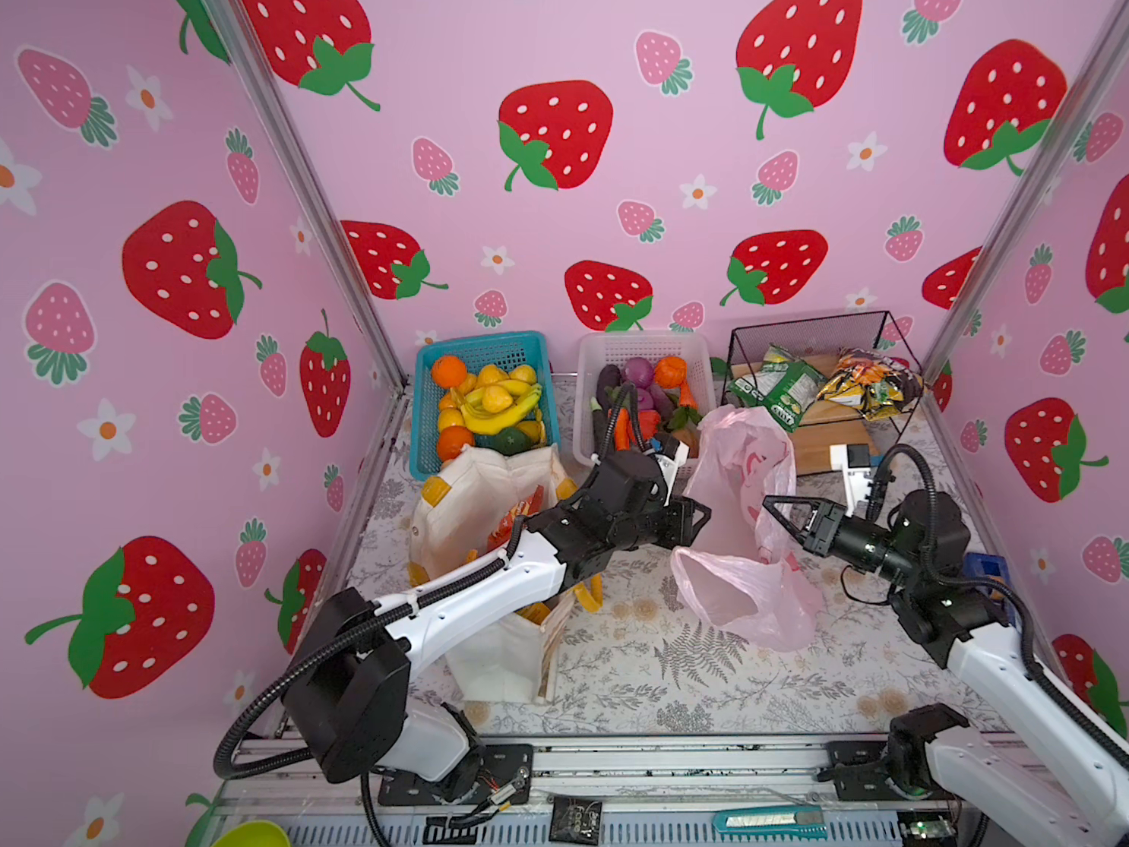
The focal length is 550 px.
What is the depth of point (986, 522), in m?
1.06
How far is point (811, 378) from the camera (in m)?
0.96
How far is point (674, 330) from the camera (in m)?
1.19
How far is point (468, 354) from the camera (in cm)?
119.0
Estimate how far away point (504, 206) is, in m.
0.97
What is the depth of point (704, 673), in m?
0.84
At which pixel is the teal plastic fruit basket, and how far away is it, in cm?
(511, 350), 120.7 cm
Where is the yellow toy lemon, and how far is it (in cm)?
(496, 399), 108.5 cm
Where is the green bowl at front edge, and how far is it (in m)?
(253, 831), 0.673 m
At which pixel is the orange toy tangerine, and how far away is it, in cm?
(450, 371), 114.8 cm
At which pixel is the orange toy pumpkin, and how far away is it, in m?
(671, 371), 1.167 m
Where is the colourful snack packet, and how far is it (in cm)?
(877, 385), 92.3 cm
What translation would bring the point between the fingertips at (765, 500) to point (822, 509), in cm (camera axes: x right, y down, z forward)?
5.8, 0.4, -5.3
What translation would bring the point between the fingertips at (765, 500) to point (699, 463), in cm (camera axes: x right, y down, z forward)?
-8.5, -4.8, 2.7
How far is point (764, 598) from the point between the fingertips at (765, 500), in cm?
14.5
